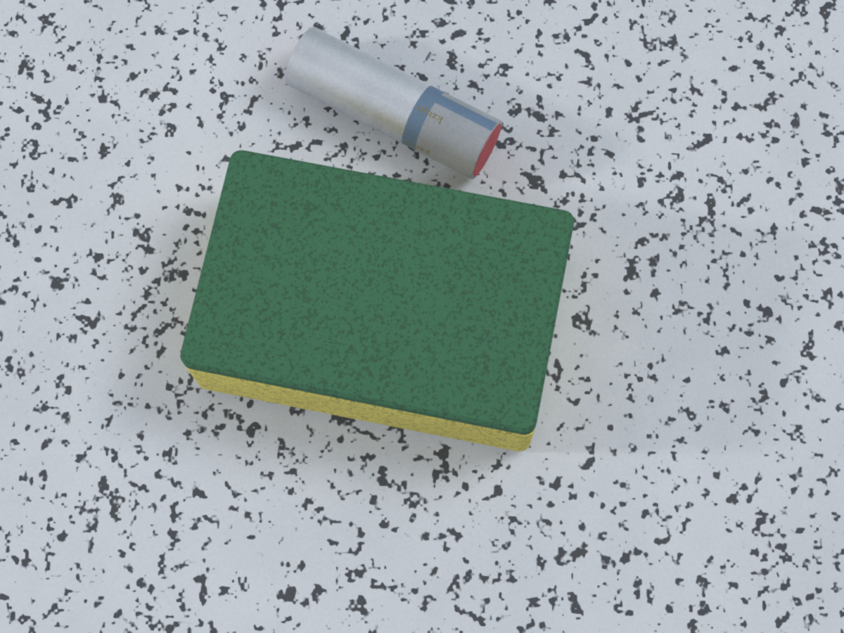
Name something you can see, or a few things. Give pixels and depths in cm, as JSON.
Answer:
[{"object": "battery", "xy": [392, 102], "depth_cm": 47.5}]

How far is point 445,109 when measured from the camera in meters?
0.474

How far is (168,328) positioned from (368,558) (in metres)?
0.098

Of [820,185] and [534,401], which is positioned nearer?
[534,401]

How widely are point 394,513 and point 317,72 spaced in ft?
0.470

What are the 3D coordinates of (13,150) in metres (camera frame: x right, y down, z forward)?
(-0.136, -0.055, 0.495)

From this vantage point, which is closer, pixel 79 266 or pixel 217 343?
pixel 217 343

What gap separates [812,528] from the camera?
18.02 inches

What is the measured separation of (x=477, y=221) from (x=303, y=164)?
5.6 centimetres

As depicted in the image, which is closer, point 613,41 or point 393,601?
point 393,601

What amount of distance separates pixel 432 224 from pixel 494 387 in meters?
0.054

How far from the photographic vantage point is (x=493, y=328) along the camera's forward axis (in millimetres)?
440

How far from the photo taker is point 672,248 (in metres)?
0.482

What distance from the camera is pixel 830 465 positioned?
0.463 metres

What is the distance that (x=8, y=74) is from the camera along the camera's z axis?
502mm

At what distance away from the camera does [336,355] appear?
43.9 centimetres

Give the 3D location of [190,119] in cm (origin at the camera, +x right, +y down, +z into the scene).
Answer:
(-7.7, -6.6, 49.7)

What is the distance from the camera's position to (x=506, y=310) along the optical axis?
0.442 metres
